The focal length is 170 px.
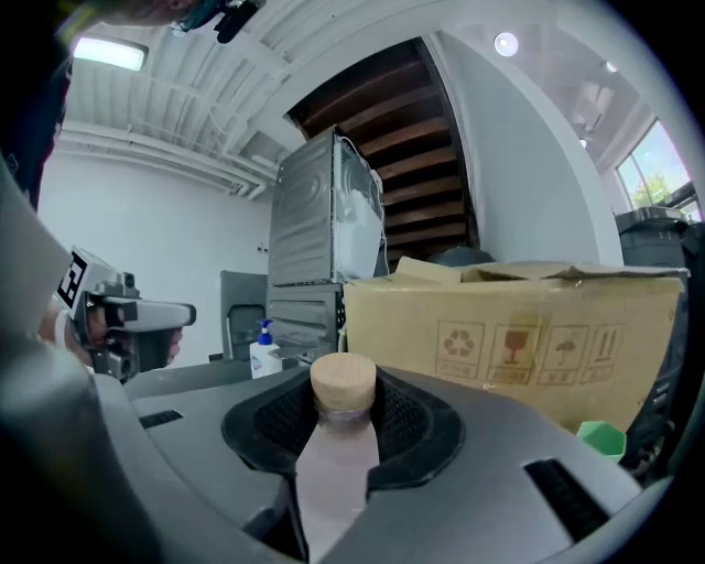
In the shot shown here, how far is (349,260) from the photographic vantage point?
68.3cm

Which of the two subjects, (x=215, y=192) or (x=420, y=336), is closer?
(x=420, y=336)

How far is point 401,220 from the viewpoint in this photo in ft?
6.01

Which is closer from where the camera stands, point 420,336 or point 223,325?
point 420,336

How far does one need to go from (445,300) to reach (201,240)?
2403 mm

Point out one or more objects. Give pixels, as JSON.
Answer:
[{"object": "bottle", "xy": [336, 475]}]

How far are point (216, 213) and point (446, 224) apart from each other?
285.1cm

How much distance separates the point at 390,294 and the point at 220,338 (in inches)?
88.82

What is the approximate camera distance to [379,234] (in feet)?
2.94

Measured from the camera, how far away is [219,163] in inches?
53.70

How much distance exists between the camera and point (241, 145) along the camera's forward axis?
1.29m

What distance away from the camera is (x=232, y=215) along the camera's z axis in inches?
74.09

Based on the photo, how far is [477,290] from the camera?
0.488ft

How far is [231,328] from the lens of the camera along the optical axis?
5.351 feet

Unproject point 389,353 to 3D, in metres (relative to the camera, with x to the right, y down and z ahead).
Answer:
(0.051, 0.101, 0.219)

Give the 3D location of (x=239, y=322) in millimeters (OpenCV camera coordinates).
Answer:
(-1336, 490, 1721)

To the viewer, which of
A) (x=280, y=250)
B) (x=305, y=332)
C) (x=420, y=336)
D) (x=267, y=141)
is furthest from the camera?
(x=267, y=141)

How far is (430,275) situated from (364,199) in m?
0.48
